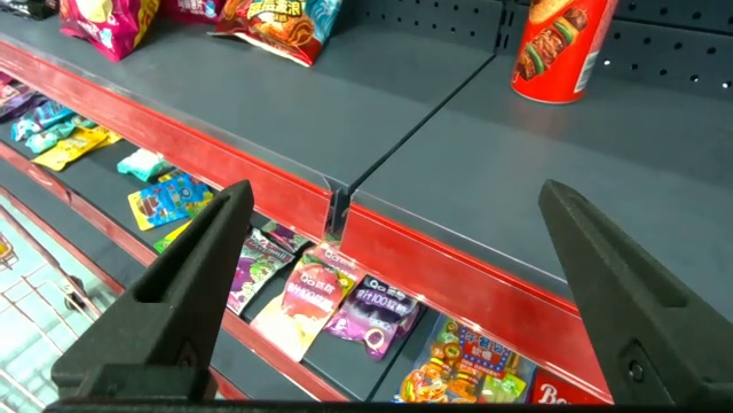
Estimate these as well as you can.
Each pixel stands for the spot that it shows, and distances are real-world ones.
### Length of the straight line joining the point at <436, 366> and the point at <128, 358>? Roughly is fine.
22 inches

### Length of the straight line joining the point at <521, 215> and the point at <317, 309>? Roughly is fine.
19 inches

### Length of the straight line joining the point at <696, 129> and the point at <196, 351>? Roughly is fine.
16 inches

### How far off is the point at <436, 366> from whoever took this picture? Roughly is fine.
22 inches

### which is nearer, the point at <317, 309> or the point at <196, 351>
the point at <196, 351>

